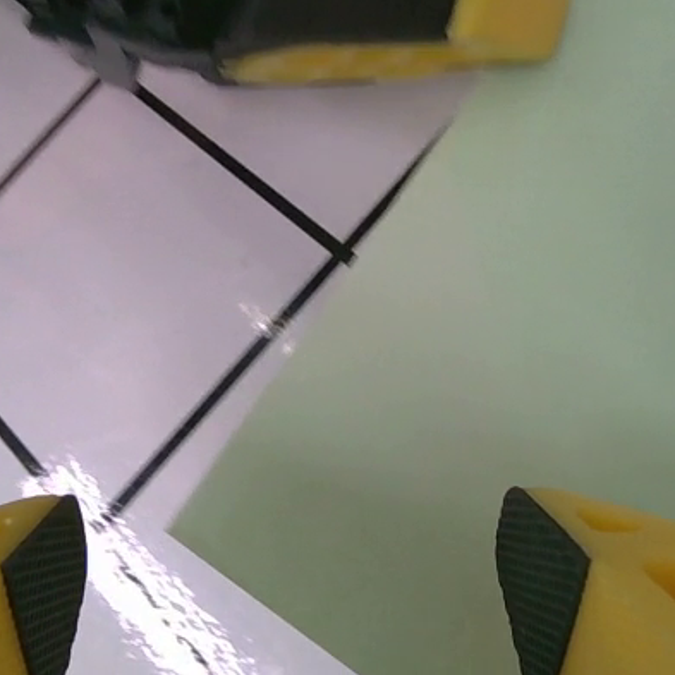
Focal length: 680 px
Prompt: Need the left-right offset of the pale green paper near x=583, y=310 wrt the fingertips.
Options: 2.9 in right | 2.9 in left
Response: 2.9 in right

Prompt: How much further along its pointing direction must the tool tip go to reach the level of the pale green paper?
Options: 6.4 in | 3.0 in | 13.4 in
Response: 3.0 in

